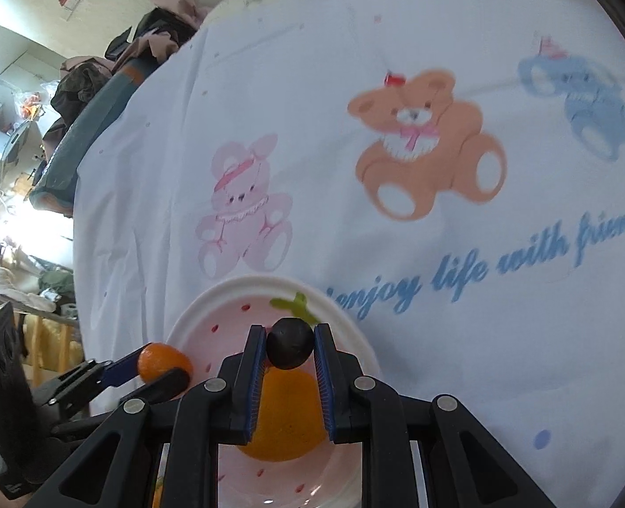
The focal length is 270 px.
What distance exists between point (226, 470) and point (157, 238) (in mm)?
269

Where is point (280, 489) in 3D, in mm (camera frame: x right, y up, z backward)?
(-19, -169, -140)

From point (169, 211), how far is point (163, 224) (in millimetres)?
18

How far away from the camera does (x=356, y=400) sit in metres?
0.07

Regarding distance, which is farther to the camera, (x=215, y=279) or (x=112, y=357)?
(x=112, y=357)

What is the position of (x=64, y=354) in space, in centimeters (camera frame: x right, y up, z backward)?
(-136.0, -54.9, -95.8)

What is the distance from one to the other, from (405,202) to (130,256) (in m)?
0.35

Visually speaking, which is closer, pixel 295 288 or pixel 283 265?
pixel 295 288

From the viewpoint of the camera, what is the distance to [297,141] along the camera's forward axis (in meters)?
0.23

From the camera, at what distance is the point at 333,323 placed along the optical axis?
0.16m

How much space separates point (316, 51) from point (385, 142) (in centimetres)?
18.9

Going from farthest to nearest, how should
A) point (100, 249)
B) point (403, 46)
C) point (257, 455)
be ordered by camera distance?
point (100, 249)
point (403, 46)
point (257, 455)

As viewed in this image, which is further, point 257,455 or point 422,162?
point 422,162

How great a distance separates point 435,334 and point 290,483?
0.14 meters

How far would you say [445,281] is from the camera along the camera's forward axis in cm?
13.7

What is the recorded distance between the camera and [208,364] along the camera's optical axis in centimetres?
21.0

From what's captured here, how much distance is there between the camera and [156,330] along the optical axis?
248 millimetres

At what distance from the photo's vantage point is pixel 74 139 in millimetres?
353

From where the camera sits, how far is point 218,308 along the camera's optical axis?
20.9 cm

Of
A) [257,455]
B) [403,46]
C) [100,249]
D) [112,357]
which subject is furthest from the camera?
[100,249]

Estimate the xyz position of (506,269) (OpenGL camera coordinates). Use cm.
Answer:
(10.5, -0.7, -11.9)

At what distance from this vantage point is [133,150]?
40.1 centimetres

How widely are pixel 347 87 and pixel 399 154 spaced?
3.96 inches
